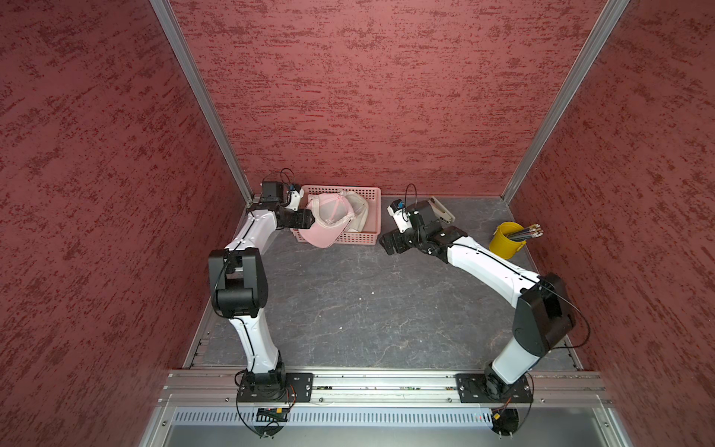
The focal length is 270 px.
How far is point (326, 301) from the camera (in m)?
0.922
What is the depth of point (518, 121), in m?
0.987
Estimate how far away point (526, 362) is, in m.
0.547
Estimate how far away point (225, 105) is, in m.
0.938
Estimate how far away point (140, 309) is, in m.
0.674
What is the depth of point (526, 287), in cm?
47.7
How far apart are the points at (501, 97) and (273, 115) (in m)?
0.794
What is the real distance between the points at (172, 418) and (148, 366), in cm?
15.3
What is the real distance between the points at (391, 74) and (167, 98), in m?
0.657
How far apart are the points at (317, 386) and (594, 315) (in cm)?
83.5
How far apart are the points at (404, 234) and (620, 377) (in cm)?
68.4
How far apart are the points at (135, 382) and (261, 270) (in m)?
0.473
